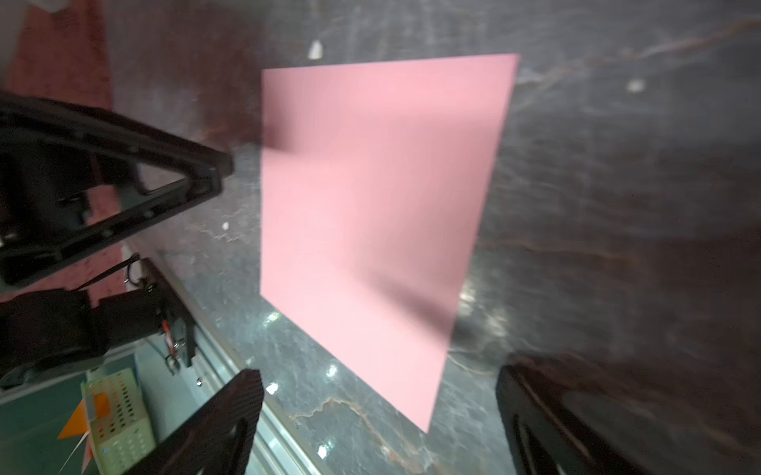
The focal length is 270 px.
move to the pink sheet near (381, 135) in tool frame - right by 0.2 centimeters; up by 7.1 centimeters; forward by 5.9 centimeters
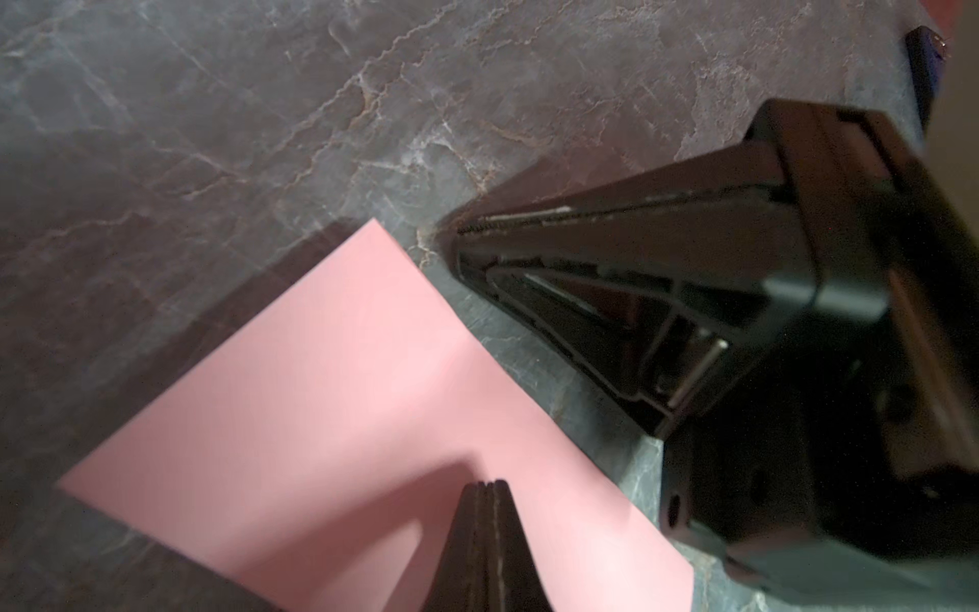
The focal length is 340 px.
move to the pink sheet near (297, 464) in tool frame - left by 4.8 centimeters; up by 1.4 centimeters; back by 0.1 centimeters
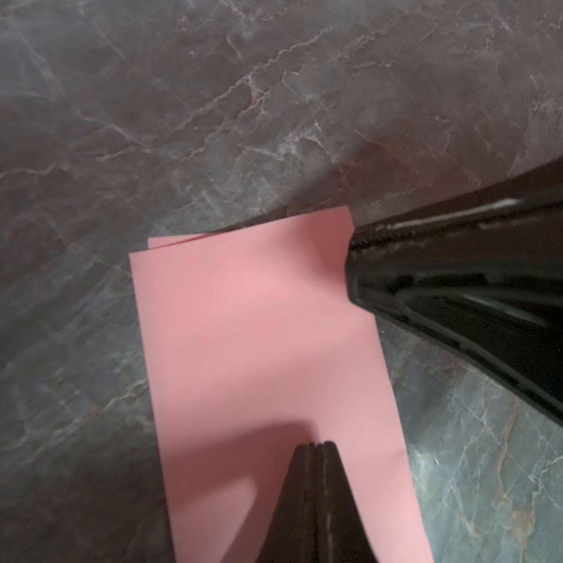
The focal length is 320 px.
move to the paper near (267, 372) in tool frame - left by 1.6 centimeters; up by 1.7 centimeters; forward by 1.6 centimeters
